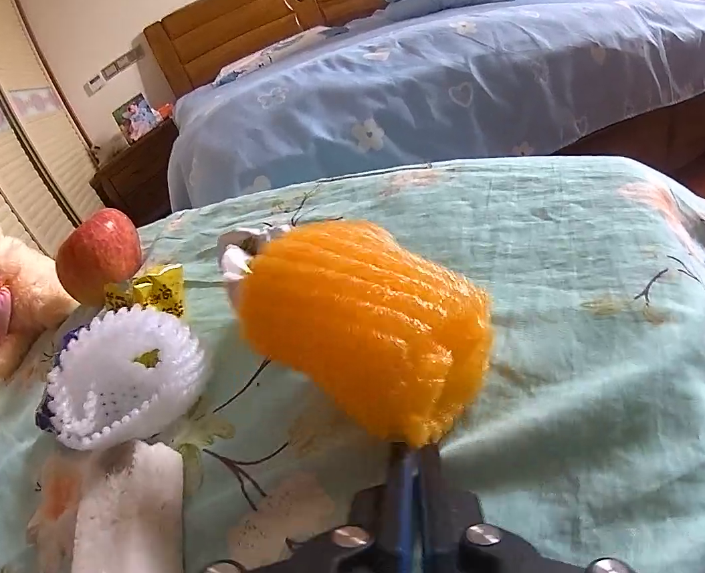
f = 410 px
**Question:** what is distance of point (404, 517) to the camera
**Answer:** 8cm

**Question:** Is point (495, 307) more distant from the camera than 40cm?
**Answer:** no

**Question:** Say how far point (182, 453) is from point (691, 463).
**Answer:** 20cm

